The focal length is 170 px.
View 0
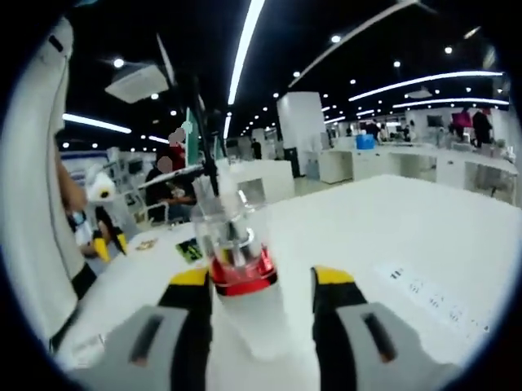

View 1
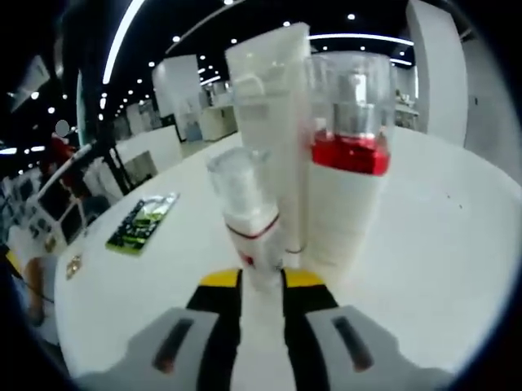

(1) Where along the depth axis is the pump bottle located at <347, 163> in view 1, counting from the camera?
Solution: The depth is 6 centimetres.
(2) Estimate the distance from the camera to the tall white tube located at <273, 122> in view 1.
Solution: 8 centimetres or so.
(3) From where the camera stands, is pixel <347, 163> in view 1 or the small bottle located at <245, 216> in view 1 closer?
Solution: Pixel <347, 163> in view 1.
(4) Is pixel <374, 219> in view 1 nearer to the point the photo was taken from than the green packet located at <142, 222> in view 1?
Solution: yes
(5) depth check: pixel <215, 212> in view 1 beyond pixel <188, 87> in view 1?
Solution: no
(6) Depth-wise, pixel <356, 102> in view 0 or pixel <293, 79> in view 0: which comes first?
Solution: Pixel <293, 79> in view 0 is in front.
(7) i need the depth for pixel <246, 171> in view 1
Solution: About 8 centimetres.
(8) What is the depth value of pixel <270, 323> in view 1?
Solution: Close to 11 centimetres.
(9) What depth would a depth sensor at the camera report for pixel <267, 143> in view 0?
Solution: Its depth is about 476 centimetres.
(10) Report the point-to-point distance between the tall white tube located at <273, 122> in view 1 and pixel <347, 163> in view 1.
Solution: About 4 centimetres, straight-line.
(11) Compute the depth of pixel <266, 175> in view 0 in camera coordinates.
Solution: Pixel <266, 175> in view 0 sits about 202 centimetres away.
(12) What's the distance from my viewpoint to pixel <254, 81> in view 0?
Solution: 349 centimetres or so.
